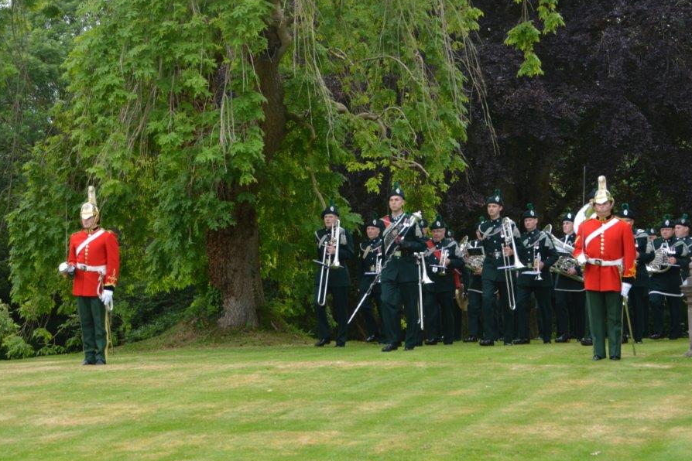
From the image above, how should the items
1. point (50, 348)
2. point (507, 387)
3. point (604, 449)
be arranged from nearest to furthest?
point (604, 449) → point (507, 387) → point (50, 348)

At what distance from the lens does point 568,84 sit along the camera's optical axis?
26.4m

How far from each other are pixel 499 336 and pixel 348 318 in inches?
103

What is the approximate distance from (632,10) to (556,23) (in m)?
6.93

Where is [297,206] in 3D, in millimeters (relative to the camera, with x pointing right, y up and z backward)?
(-835, 421, -21568)

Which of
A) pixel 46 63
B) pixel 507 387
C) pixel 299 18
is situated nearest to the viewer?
pixel 507 387

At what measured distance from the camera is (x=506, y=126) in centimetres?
2596

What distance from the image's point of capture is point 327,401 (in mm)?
11301

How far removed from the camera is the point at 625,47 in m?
24.8

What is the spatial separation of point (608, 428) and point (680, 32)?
16.9 m

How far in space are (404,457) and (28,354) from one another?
17.1 metres

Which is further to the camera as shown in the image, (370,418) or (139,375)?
(139,375)

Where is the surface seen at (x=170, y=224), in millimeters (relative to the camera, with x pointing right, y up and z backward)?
(-2692, 89, -19211)

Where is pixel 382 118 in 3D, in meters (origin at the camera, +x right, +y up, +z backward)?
(0.61, 1.85, -20.69)

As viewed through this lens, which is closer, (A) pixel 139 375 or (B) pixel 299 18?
(A) pixel 139 375

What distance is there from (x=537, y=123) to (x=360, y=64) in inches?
243

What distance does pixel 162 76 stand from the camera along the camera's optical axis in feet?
58.3

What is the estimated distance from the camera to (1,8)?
705 inches

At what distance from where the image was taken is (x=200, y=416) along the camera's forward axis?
1078 cm

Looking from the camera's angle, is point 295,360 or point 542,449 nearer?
point 542,449

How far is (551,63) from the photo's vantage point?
2644cm

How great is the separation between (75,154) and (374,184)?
5767mm

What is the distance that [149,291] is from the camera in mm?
22883
